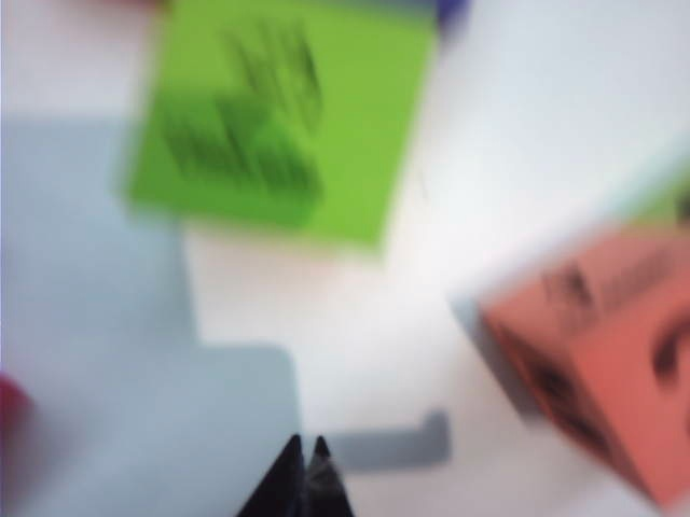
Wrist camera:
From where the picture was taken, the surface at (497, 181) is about 15.1 cm away.
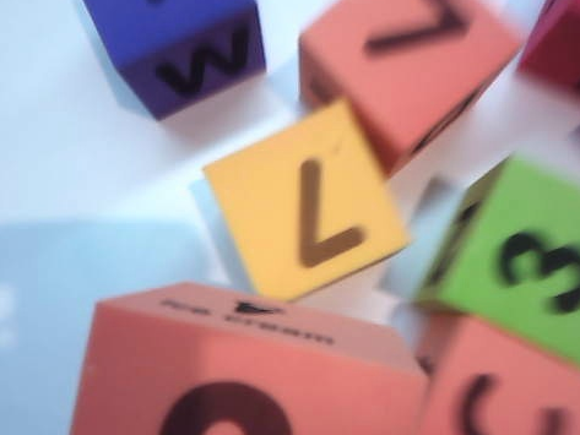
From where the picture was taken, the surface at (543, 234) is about 16.8 cm away.
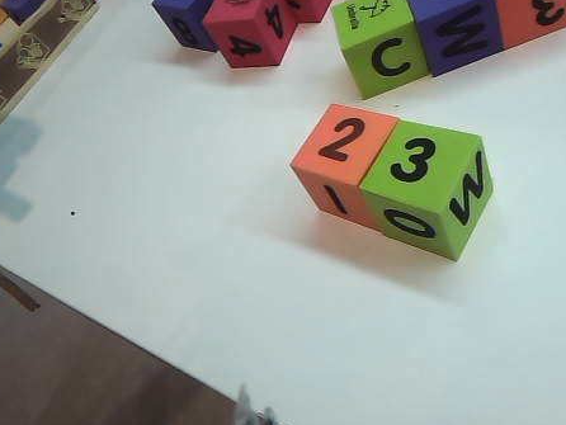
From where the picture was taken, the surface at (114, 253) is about 43.7 cm away.
